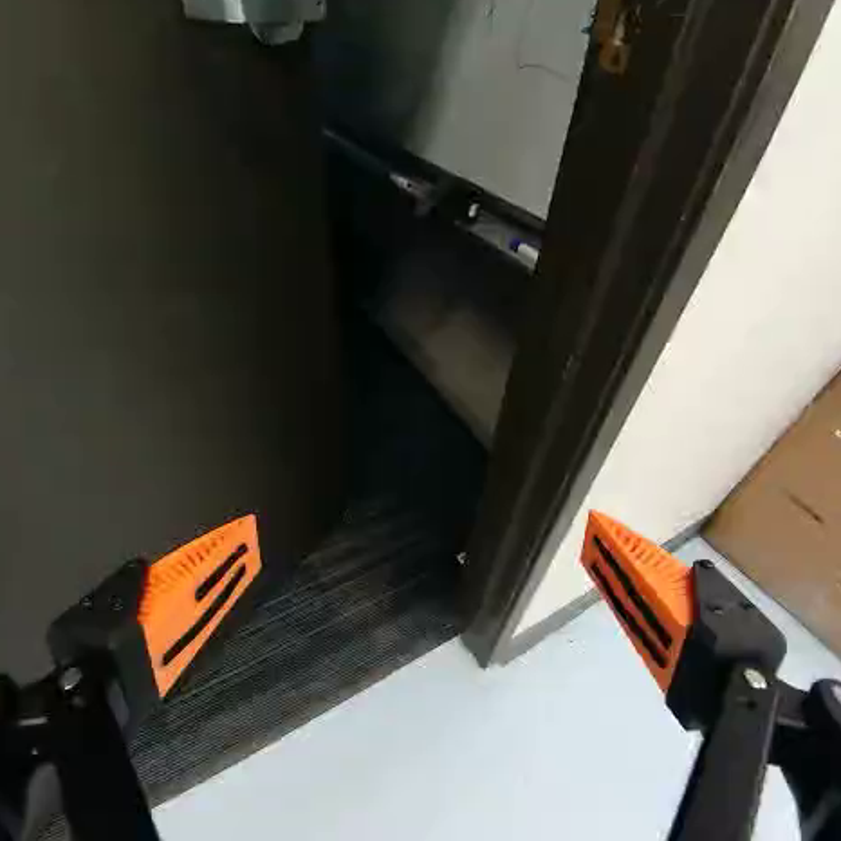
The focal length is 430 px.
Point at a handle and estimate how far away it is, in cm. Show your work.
Position in the image: (258, 6)
Edge pixels: (183, 9), (325, 9)
Span in the image = 325 - 183 = 142 px
True span ≈ 13.9 cm
Depth = focal length · true span / span in the image = 430 · 13.9 / 142 = 42.1 cm
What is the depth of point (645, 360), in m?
0.387
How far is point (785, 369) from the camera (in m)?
0.621
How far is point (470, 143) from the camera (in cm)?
90.0
